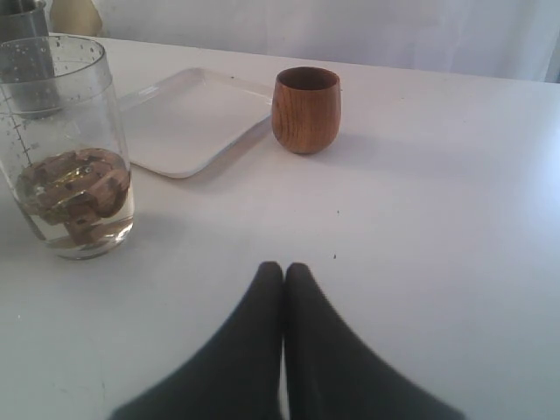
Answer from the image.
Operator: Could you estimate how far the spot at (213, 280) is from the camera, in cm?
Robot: Looks like 32.5 cm.
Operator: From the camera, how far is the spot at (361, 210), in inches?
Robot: Approximately 15.6 in.
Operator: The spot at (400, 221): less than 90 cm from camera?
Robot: yes
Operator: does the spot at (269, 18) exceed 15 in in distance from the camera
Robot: yes
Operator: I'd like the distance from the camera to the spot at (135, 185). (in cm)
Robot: That's 42.2 cm.
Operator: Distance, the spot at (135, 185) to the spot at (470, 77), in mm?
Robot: Best guess: 534 mm.
